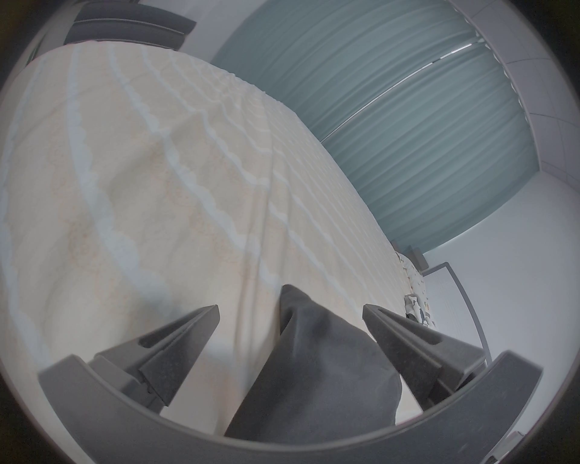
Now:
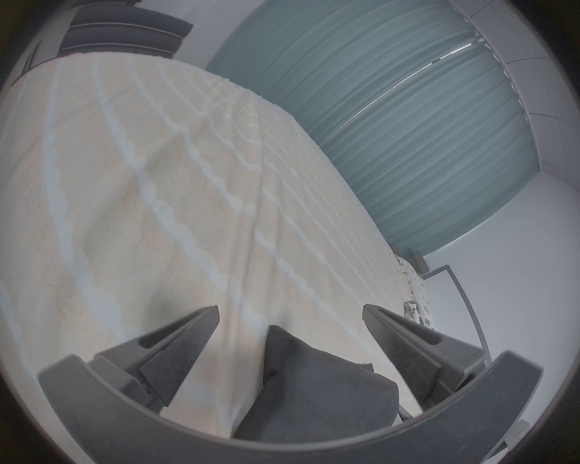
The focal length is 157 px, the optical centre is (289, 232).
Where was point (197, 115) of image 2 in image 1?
[211, 101]
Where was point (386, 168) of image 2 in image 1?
[386, 165]
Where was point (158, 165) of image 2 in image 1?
[181, 137]
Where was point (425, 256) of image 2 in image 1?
[424, 254]
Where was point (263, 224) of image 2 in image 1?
[275, 199]
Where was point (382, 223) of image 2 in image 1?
[382, 220]
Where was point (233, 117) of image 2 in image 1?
[243, 108]
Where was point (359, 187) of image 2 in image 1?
[359, 184]
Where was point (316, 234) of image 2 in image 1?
[322, 217]
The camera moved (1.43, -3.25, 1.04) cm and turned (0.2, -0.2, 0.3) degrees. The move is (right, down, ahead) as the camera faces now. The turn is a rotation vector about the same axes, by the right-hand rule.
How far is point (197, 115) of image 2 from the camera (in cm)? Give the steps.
Match in image 1: (211, 101)
Lens distortion: too large to triangulate
Estimated depth ≈ 18.9 cm
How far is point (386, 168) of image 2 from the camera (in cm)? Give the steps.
Match in image 1: (386, 165)
Lens distortion: too large to triangulate
Estimated depth ≈ 124.0 cm
